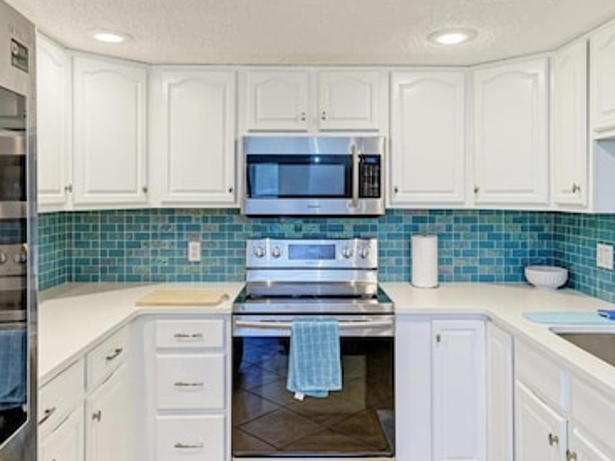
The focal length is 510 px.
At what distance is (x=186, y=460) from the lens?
249 centimetres

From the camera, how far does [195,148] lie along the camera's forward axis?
2665mm

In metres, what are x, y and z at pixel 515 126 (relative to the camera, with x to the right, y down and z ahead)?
(1.06, -0.53, 2.56)

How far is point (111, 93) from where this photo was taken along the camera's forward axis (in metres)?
2.51

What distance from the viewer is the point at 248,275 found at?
9.71 ft

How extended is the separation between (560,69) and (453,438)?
1.81 meters

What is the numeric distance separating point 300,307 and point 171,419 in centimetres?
81

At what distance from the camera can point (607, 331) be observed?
2039 millimetres

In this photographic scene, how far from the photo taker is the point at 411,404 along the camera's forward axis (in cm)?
249

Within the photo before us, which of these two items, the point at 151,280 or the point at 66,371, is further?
the point at 151,280

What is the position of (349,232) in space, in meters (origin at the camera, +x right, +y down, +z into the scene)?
(0.24, 0.00, 2.98)

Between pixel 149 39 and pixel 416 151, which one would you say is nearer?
pixel 149 39

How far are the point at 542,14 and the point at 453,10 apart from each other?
36cm

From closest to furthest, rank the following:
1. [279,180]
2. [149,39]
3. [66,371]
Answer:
[66,371] < [149,39] < [279,180]

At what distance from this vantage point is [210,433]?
2482 mm

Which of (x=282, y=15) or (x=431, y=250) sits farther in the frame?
(x=431, y=250)

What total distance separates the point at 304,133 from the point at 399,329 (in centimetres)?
110

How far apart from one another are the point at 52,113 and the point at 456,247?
2.24 metres

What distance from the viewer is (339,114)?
2685mm

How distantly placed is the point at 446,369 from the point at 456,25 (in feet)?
5.08

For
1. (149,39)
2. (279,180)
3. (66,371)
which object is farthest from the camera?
(279,180)

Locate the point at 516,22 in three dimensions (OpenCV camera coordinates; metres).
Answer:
(0.84, -0.84, 1.99)

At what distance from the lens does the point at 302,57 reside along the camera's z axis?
2.50 m
